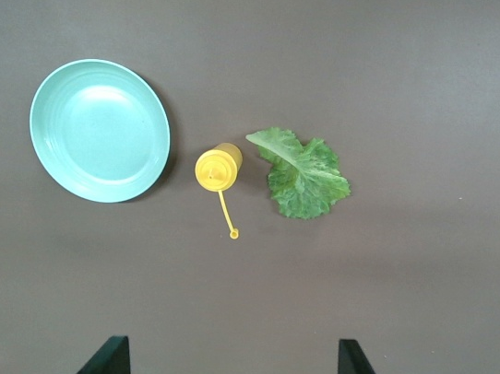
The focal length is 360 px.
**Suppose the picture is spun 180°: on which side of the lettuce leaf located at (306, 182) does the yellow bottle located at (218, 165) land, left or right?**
Right.

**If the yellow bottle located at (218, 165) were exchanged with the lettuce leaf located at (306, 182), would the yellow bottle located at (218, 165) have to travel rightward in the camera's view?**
Yes.

